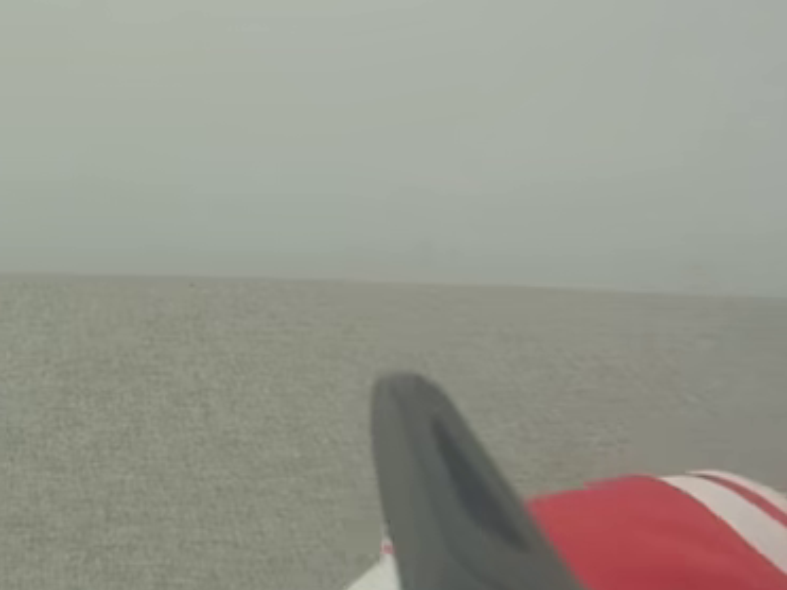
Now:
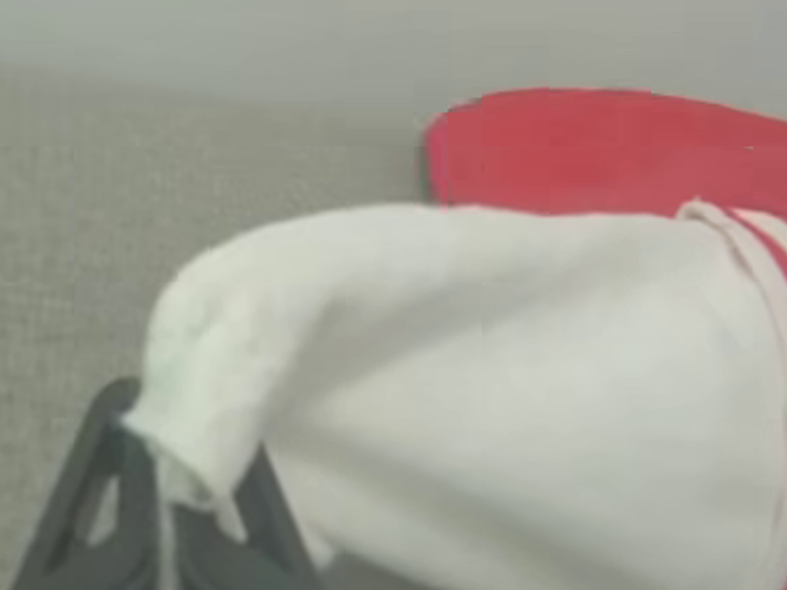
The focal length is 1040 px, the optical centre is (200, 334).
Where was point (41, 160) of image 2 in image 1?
out of view
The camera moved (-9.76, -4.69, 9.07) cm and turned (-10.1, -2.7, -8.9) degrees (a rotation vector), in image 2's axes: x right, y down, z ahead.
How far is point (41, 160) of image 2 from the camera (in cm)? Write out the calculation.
In image 1: out of view, so can't triangulate
Estimated depth ~ 29.3 cm
